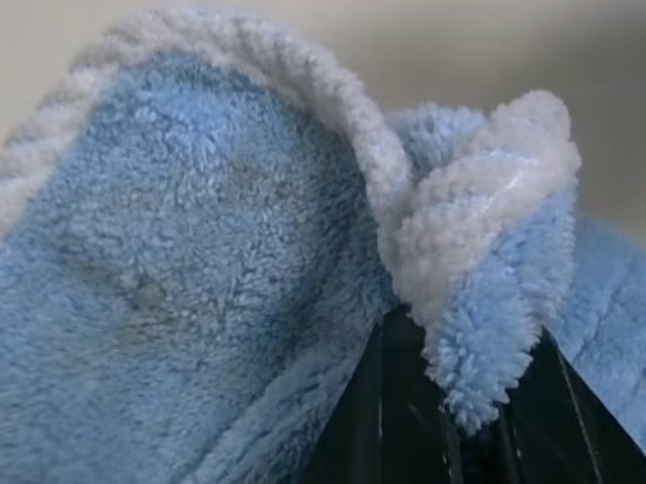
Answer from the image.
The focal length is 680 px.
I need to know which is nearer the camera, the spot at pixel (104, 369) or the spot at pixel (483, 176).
The spot at pixel (483, 176).

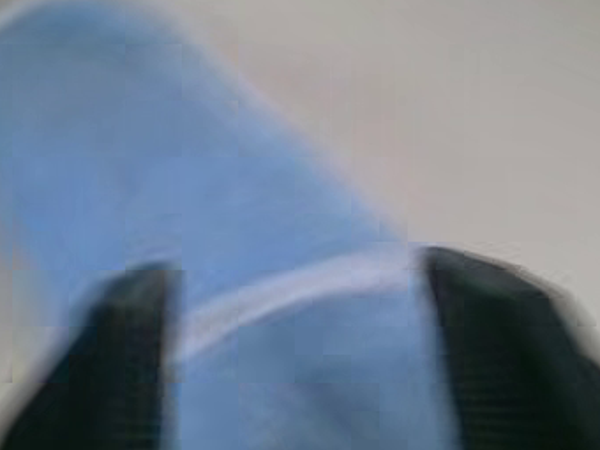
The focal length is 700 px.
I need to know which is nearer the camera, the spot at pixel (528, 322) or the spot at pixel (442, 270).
The spot at pixel (528, 322).

